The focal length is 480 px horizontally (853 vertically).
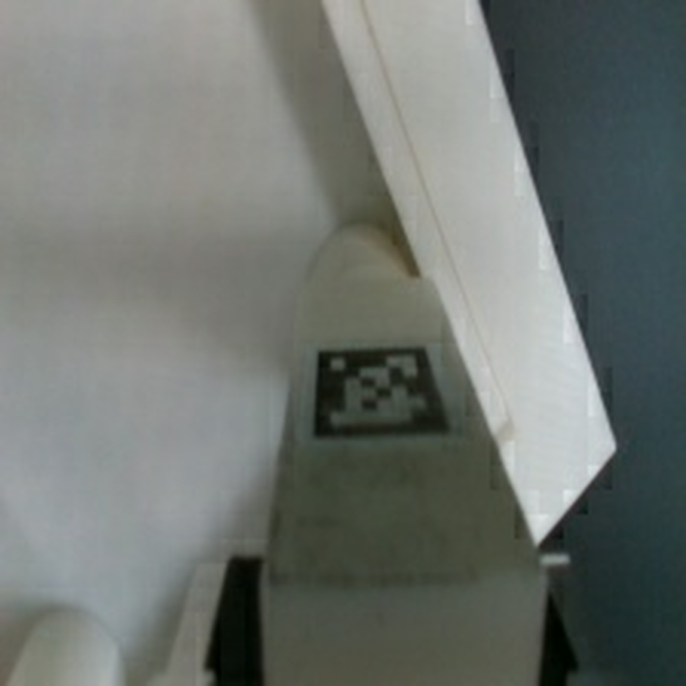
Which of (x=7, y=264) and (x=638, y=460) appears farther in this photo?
(x=638, y=460)

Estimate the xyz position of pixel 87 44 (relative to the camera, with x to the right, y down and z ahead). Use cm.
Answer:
(-6.5, -4.1, 12.0)

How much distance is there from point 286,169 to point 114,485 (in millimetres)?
73

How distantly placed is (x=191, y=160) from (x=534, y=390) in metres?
0.092

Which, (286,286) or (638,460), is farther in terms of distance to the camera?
(638,460)

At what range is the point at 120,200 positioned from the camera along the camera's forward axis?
0.128 metres

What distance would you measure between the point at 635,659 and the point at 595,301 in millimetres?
79

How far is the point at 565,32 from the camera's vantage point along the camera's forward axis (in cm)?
12.9

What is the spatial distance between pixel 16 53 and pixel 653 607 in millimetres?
213

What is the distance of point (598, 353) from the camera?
147mm

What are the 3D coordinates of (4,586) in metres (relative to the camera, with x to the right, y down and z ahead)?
(-0.105, 0.043, 0.147)

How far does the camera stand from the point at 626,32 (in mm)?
130

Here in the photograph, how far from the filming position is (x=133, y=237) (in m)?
0.130

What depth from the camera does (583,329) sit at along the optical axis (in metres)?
0.145

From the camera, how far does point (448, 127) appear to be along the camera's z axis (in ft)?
0.338

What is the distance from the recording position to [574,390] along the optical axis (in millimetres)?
117

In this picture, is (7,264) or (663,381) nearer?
(7,264)

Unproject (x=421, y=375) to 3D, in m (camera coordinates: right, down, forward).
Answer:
(0.012, 0.003, 0.076)

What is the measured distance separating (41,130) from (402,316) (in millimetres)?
99

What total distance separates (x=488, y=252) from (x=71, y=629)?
0.440 feet

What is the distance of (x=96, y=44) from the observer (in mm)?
120
